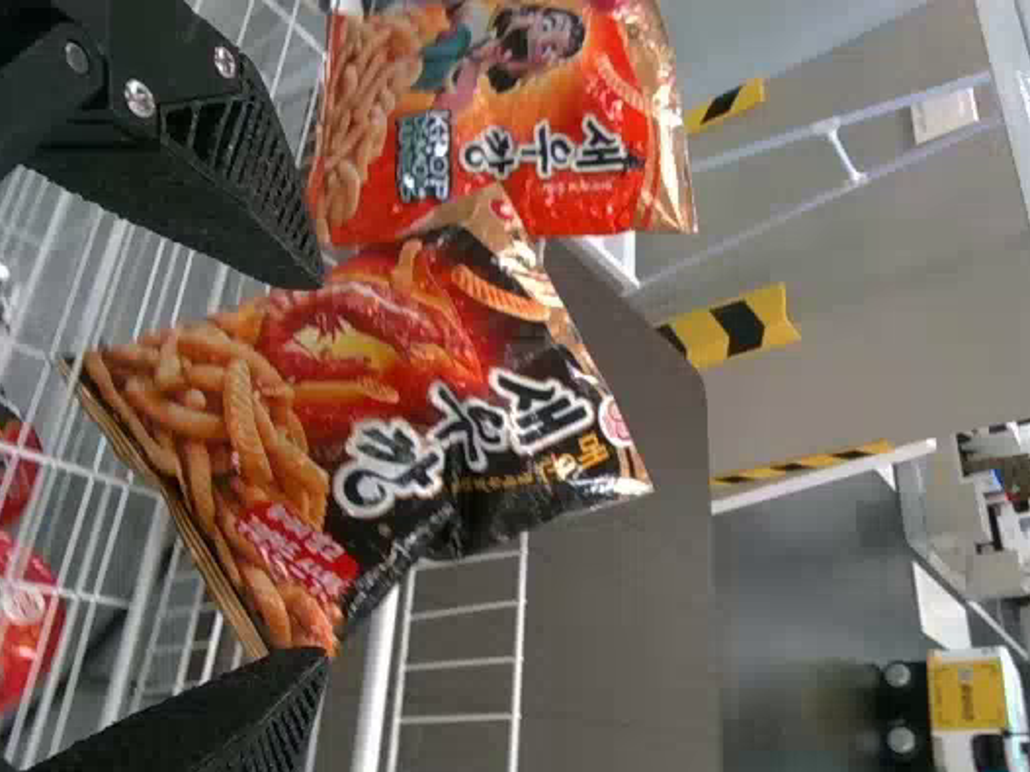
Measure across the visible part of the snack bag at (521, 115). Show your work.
Physical size ≈ 20.8 cm
Endpoints: (320, 124), (681, 109)
Size in pixels = √((681 - 320)² + (124 - 109)²) = 361 px
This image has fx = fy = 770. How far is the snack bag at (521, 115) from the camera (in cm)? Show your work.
Depth = focal length · physical size / size in pixels = 770 · 20.8 / 361 = 44.4 cm
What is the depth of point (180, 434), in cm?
30.6
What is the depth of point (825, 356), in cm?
173.3
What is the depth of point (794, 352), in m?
1.725
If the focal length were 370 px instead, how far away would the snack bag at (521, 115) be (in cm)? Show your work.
Depth = focal length · physical size / size in pixels = 370 · 20.8 / 361 = 21.3 cm
